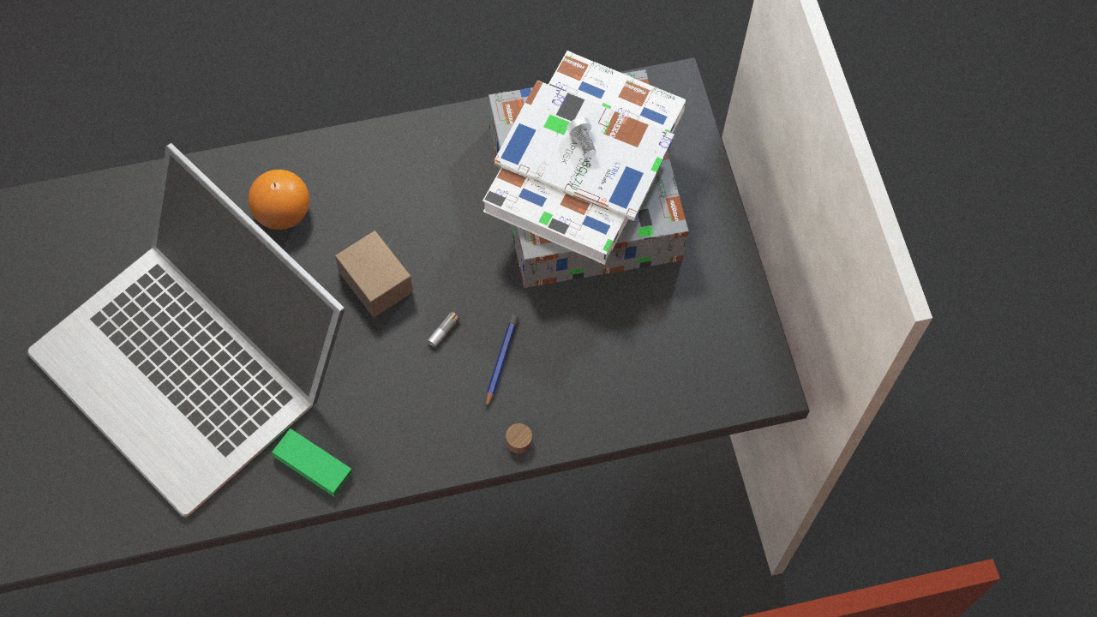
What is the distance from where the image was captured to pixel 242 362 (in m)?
2.018

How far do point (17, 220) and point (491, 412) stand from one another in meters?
0.681

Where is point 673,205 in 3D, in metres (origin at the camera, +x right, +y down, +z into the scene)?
(0.159, -0.132, 2.043)

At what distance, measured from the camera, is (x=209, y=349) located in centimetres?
202.4

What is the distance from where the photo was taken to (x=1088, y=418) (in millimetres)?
2908

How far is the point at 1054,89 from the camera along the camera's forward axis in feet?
10.493

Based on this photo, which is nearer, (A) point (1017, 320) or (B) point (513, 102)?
(B) point (513, 102)

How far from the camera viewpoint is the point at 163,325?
203.7 centimetres

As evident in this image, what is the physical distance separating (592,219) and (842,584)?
3.515 feet

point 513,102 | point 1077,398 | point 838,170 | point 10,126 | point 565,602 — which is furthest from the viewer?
point 10,126

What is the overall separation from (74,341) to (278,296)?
296 mm

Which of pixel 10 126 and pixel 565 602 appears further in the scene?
pixel 10 126

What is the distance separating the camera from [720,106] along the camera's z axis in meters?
3.165

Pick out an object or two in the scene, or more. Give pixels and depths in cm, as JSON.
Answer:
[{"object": "laptop", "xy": [196, 344], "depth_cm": 202.6}, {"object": "pencil", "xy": [501, 358], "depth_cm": 203.1}]

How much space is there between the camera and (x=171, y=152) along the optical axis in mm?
1943

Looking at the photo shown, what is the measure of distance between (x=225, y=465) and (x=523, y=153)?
1.758 ft

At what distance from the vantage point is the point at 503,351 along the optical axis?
6.677 ft

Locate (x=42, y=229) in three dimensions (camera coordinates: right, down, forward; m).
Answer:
(-0.665, -0.104, 2.104)
